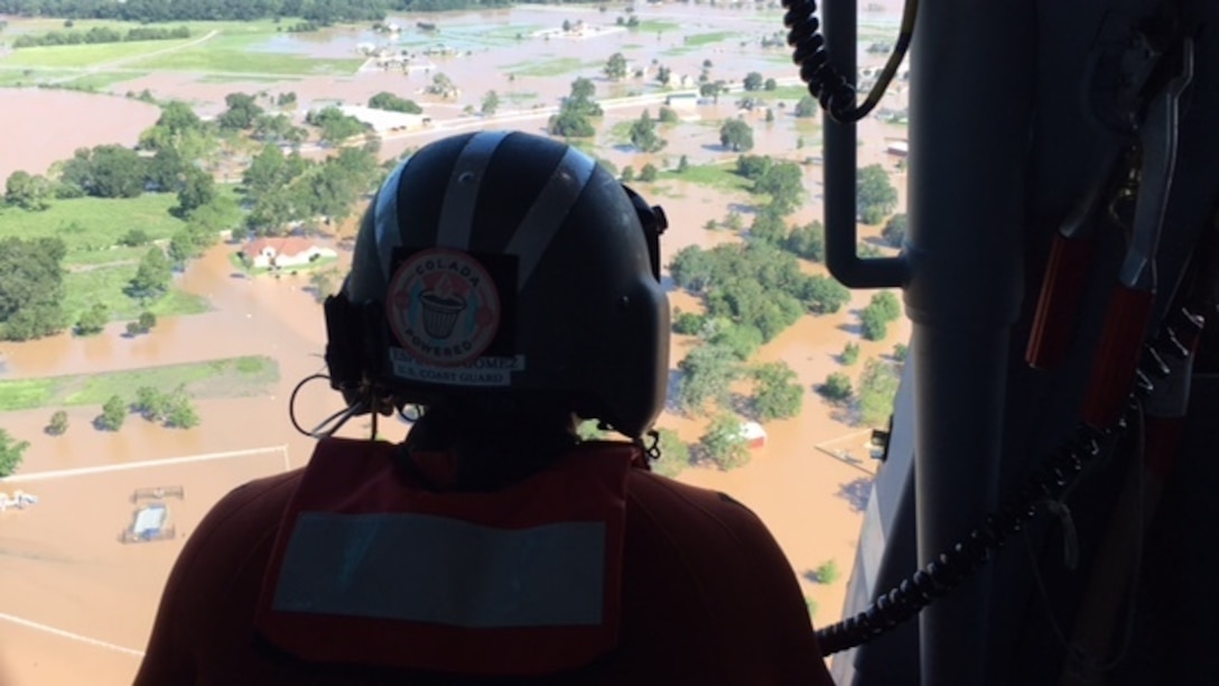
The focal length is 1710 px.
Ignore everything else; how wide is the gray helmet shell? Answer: ~24cm.
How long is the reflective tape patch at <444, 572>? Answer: ~23cm.
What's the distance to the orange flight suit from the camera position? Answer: ~120cm.
